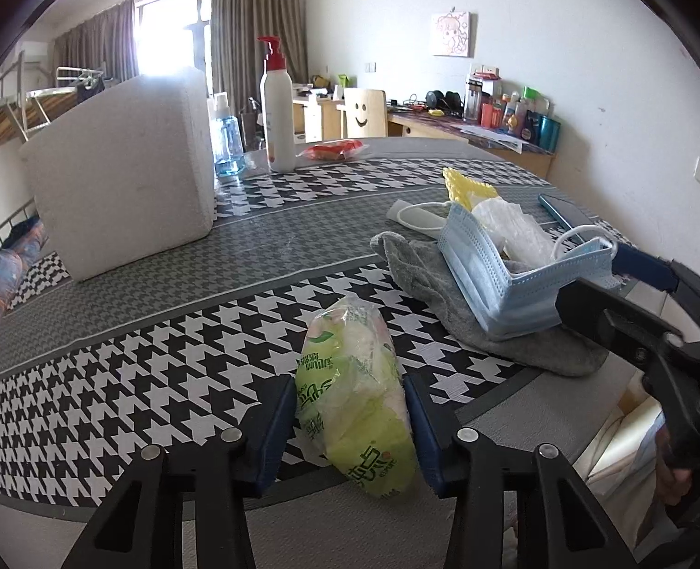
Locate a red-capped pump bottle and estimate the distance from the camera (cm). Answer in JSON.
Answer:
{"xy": [276, 106], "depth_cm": 29.2}

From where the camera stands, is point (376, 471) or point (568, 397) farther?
point (568, 397)

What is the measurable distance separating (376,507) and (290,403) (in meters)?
0.054

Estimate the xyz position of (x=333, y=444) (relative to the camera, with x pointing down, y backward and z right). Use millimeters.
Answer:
(51, -81, -5)

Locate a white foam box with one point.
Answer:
(120,170)

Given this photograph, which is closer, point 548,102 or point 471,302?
point 471,302

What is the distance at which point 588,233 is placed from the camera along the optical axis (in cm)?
24.6

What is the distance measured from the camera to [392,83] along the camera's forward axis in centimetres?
161.3

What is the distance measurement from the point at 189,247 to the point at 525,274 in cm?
24.4

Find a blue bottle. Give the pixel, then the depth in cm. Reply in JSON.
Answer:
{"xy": [226, 143], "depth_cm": 33.2}

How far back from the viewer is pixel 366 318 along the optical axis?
0.361 ft

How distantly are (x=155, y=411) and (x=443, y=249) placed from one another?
20.0cm

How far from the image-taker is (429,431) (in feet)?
0.245

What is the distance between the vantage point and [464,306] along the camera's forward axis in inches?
6.31

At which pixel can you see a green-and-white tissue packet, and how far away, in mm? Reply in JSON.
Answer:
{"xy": [355, 400], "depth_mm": 84}

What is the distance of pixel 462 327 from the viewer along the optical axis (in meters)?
0.150

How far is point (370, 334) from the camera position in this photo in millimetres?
104

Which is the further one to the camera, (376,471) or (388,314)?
(388,314)

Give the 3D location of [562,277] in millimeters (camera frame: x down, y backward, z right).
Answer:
(-5, -104, 97)

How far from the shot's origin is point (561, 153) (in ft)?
2.693

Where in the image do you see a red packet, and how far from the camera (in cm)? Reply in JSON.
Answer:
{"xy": [332, 150], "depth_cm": 37.7}

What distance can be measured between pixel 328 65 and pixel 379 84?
1064mm
